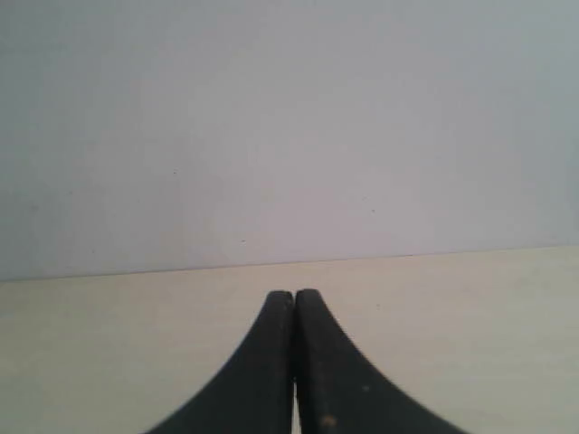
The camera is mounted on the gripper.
Question: Order the surface at column 525, row 207 and the surface at column 352, row 377 by distance to the camera: which is closest?
Answer: surface at column 352, row 377

Question: Distance of the surface at column 15, row 282 from the lens? Report lengths in centimetres. Round it. Number only.
Answer: 69

Question: how far away is the surface at column 569, row 201 from the camera in this shot
Report lengths in centimetres. Round it. Number only.
Answer: 68

Question: Find the depth of the surface at column 347, row 223. Report lengths in centimetres. Round it. Number only.
Answer: 69

Question: Find the distance between the surface at column 487, row 20 and the camera. Report lengths in centimetres. Round it. Number only.
Answer: 61

